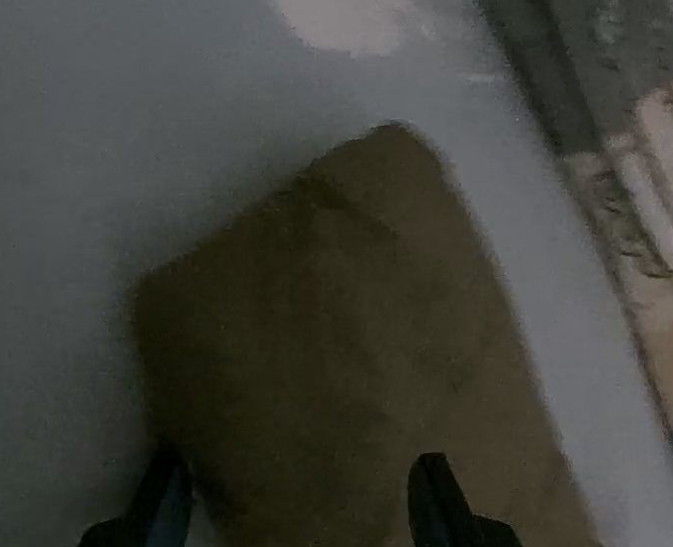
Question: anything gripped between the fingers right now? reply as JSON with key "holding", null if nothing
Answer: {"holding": null}

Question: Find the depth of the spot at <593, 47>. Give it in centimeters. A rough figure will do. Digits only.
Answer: 41

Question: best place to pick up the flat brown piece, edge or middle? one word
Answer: Edge

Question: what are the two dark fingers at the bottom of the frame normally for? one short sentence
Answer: They're for grasping and moving objects.

